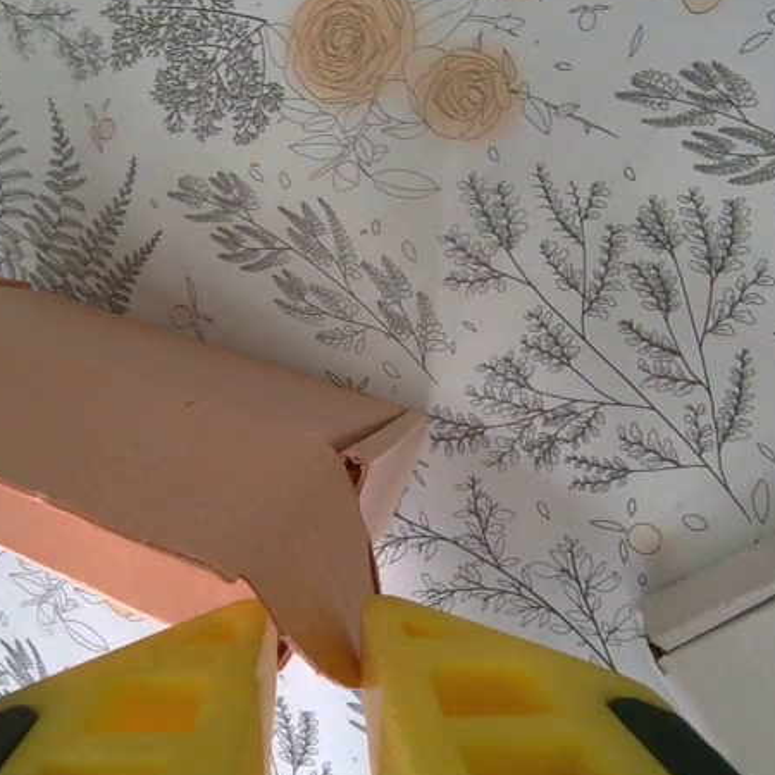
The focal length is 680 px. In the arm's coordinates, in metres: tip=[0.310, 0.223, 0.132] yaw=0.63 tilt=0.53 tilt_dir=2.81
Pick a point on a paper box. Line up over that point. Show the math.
Paper box: pixel (185, 476)
Going straight down, the gripper lands at: (318, 629)
Gap right in the image ≈ -0.018 m
Gap up in the image ≈ 0.022 m
Image right, in the arm's axes = (cos(yaw), sin(yaw)) = (cos(0.63), sin(0.63)) = (0.808, 0.589)
Image up, in the arm's axes = (-sin(yaw), cos(yaw)) = (-0.589, 0.808)
Move = gap right · image right + gap up · image up = -0.018 · (0.808, 0.589) + 0.022 · (-0.589, 0.808) = (-0.028, 0.007) m
Target = tip + move = (0.310, 0.223) + (-0.028, 0.007) = (0.282, 0.230) m
Distance to move = √((-0.028)² + 0.007²) = 0.029 m
Lined up already (within 0.02 m)? 0.029 ≥ 0.02, so no
